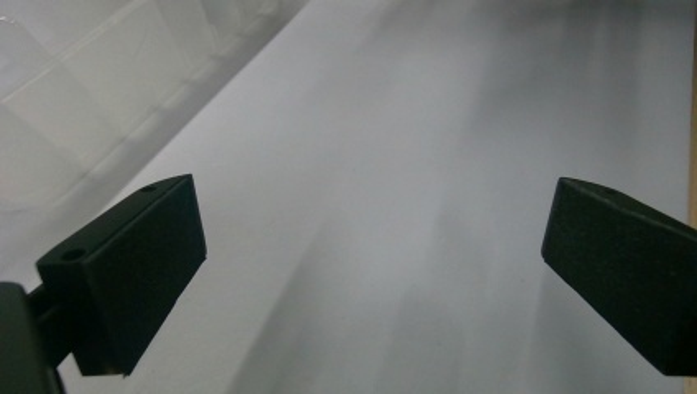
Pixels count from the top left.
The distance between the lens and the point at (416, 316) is 0.123 m.
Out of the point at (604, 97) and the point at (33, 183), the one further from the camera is the point at (604, 97).
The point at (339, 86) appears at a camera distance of 0.195 m.
